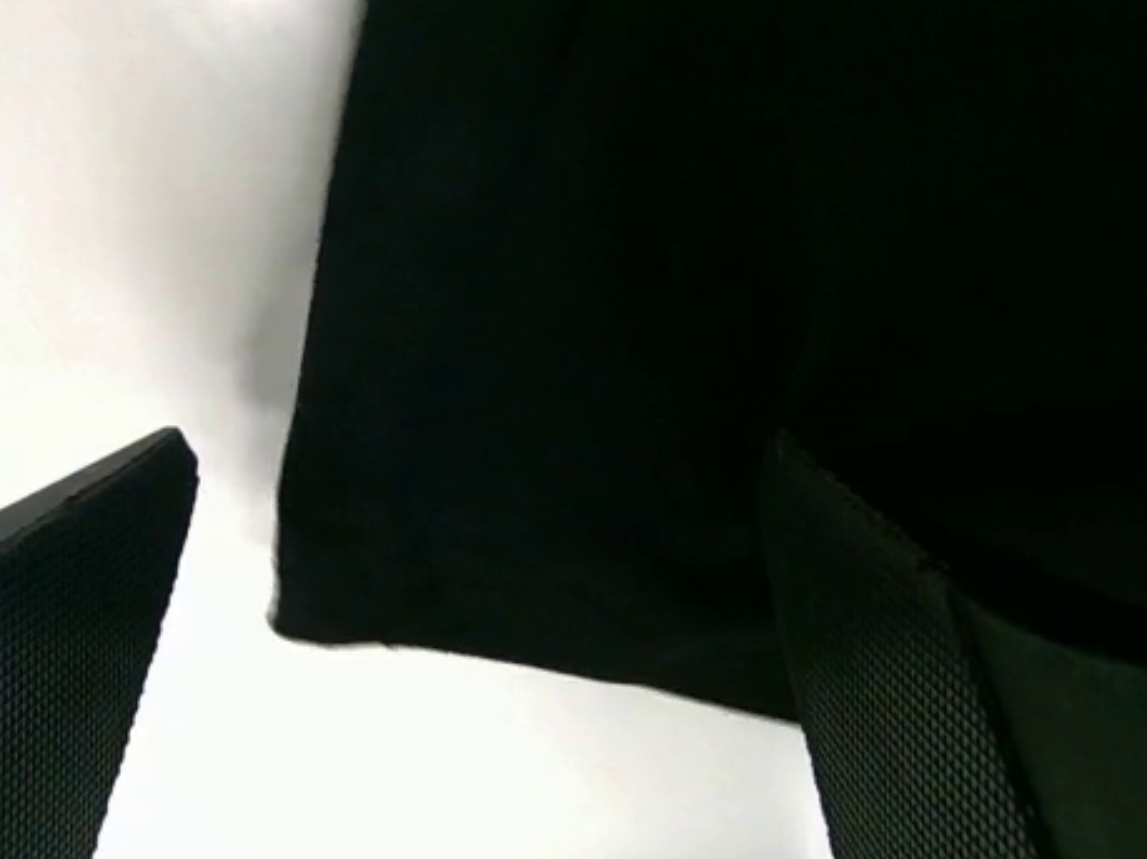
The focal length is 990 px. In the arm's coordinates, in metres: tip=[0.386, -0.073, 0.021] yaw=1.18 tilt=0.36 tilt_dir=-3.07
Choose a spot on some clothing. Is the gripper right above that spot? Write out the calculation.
Clothing: pixel (760, 149)
Going straight down, the gripper lands at: (474, 425)
Gap right in the image: about 0.037 m
Gap up in the image: about 0.048 m
Image right, in the arm's axes = (cos(yaw), sin(yaw)) = (cos(1.18), sin(1.18)) = (0.381, 0.925)
Image up, in the arm's axes = (-sin(yaw), cos(yaw)) = (-0.925, 0.381)
Move = gap right * image right + gap up * image up = 0.037 * (0.381, 0.925) + 0.048 * (-0.925, 0.381) = (-0.030, 0.053) m
Target = tip + move = (0.386, -0.073) + (-0.030, 0.053) = (0.356, -0.020) m
Distance to move = sqrt((-0.030)^2 + 0.053^2) = 0.061 m
Lined up (within 0.02 m)? 0.061 >= 0.02, so no
